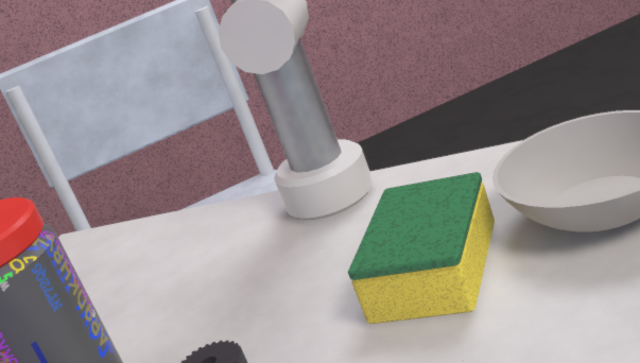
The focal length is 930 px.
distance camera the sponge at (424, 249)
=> Approximately 52.1 centimetres.
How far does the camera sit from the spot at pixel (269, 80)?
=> Maybe 66.3 centimetres.
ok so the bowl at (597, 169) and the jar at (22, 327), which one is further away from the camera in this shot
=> The bowl is further away.
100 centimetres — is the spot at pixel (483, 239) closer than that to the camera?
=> Yes.
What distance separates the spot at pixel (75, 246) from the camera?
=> Roughly 81.4 centimetres from the viewpoint.
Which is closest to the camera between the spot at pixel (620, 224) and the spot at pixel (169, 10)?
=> Looks like the spot at pixel (620, 224).
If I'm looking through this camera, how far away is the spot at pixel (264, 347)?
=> The camera is 55.9 centimetres from the spot at pixel (264, 347).
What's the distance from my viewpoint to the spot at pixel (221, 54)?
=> 178.4 centimetres.
